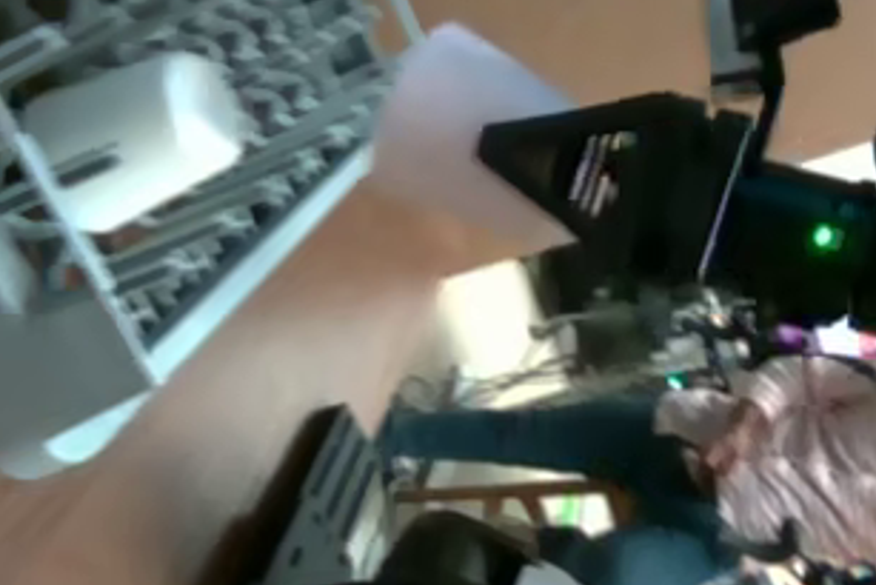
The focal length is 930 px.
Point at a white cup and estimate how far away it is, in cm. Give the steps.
Location: (135, 129)
Endpoints: (111, 71), (172, 197)
Size in pixels = sqrt((172 - 111)^2 + (197 - 71)^2) = 140 px
Physical size: about 6.3 cm
Depth = focal length * physical size / size in pixels = 930 * 6.3 / 140 = 41.9 cm
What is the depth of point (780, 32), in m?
0.358
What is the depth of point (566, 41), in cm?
84.2
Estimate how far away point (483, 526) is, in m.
0.487
